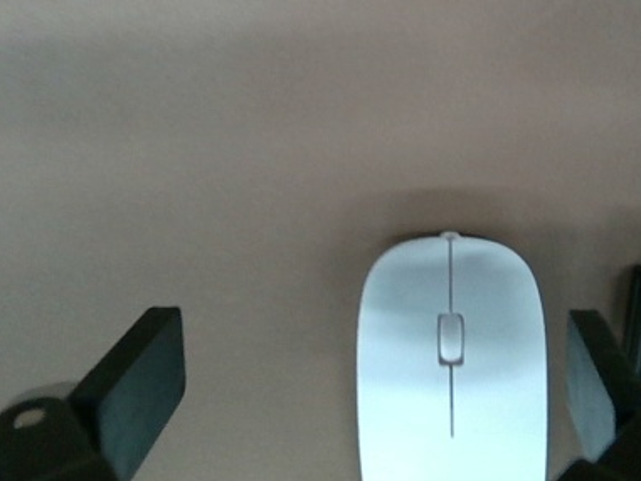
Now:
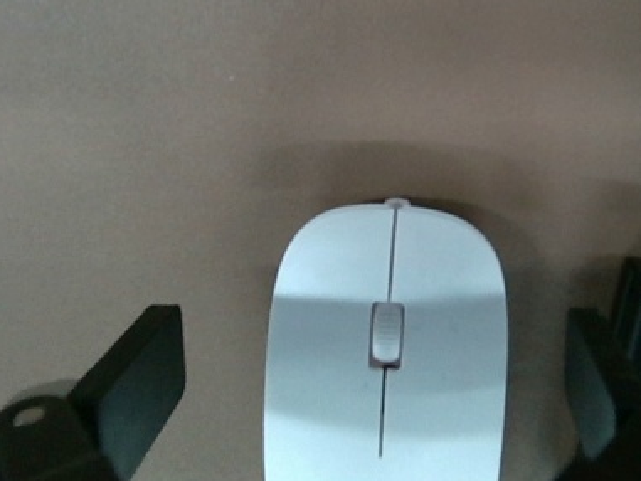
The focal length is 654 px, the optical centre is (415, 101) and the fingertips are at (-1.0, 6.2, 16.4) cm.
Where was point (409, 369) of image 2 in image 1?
[470, 365]
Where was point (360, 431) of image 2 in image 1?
[435, 416]
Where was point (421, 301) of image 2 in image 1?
[475, 312]
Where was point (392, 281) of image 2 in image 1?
[452, 297]
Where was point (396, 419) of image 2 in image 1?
[462, 404]
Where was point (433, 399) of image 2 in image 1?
[489, 388]
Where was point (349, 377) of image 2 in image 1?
[424, 374]
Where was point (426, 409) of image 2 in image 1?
[485, 396]
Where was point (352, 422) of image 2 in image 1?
[428, 409]
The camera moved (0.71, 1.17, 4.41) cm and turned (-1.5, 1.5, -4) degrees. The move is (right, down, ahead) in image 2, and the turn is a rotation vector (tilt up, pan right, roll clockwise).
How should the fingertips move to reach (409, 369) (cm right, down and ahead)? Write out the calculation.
Match in image 1: (470, 365)
Lens distortion: small
Without the rotation = (470, 365) rotated by (1.5, -1.5, 4) degrees = (435, 347)
Parallax in x = 435 - 409 = 26 px
Pixels from centre = 435 - 415 = 20 px
Depth = (focal length * move right - pixels from centre * move ahead) / parallax = (654 * 0.71 - 20 * 4.41) / 26 = (464.34 - 88.2) / 26 = 376.14 / 26 = 14.5 cm
Right of the camera = (x - centre x) * depth / focal length = (409 - 415) * 14.5 / 654 = -0.1 cm
Down from the camera = (y - centre y) * depth / focal length = (369 - 101) * 14.5 / 654 = 5.9 cm
From the fingertips = (right, down, depth) - fingertips = (-0.1, 5.9, 14.5) - (-1.0, 6.2, 16.4) = (0.9, -0.3, -1.9) cm
Between the fingers? yes
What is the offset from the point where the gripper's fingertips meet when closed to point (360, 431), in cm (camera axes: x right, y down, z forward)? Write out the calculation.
Match in image 1: (435, 416)
Lens distortion: small
Without the rotation = (435, 416) rotated by (1.5, -1.5, 4) degrees = (397, 395)
Parallax in x = 397 - 360 = 37 px
Pixels from centre = 397 - 415 = -18 px
Depth = (focal length * move right - pixels from centre * move ahead) / parallax = (654 * 0.71 - (-18) * 4.41) / 37 = (464.34 - (-79.38)) / 37 = 543.72 / 37 = 14.7 cm
Right of the camera = (x - centre x) * depth / focal length = (360 - 415) * 14.7 / 654 = -1.2 cm
Down from the camera = (y - centre y) * depth / focal length = (431 - 101) * 14.7 / 654 = 7.4 cm
From the fingertips = (right, down, depth) - fingertips = (-1.2, 7.4, 14.7) - (-1.0, 6.2, 16.4) = (-0.2, 1.2, -1.7) cm
Between the fingers? maybe
